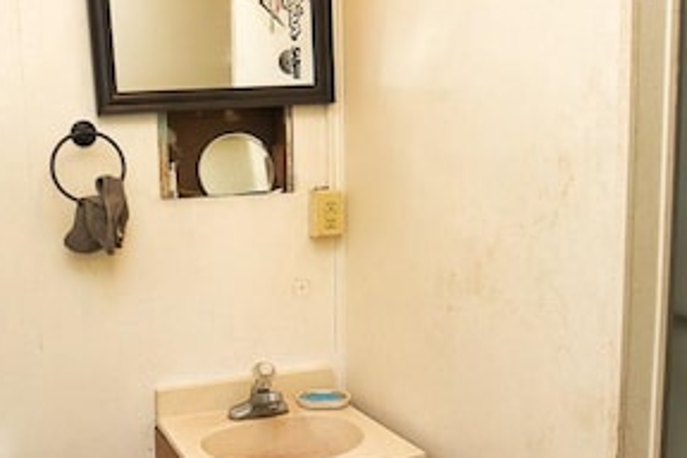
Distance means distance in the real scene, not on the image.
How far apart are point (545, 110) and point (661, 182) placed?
21 cm

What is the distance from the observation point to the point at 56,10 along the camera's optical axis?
4.72 feet

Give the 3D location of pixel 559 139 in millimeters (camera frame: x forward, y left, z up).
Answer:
(1189, -339, 145)

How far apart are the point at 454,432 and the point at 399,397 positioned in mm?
189

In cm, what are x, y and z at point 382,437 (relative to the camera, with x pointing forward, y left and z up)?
(156, -8, -46)

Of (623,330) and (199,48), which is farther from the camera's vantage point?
(199,48)

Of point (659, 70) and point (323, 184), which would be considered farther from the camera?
point (323, 184)

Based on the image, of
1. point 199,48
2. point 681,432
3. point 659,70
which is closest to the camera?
point 659,70

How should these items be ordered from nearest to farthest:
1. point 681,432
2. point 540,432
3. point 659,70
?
point 659,70, point 540,432, point 681,432

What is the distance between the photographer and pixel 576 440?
1.20 metres

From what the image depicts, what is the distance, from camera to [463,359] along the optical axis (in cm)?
143

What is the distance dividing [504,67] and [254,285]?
80 centimetres

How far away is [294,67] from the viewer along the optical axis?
1692 millimetres

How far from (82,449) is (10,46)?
3.09ft

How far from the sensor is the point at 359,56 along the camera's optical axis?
1.70 meters

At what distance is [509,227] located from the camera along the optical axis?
1.30 meters

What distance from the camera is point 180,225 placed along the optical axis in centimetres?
162

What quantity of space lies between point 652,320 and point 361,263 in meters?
0.76

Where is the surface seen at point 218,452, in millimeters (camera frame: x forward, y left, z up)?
(1568, 298, -519)

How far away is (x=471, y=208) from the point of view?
54.6 inches

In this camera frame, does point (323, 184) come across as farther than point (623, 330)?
Yes

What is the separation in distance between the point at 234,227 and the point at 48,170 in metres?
0.47

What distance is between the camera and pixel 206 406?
1.67 meters
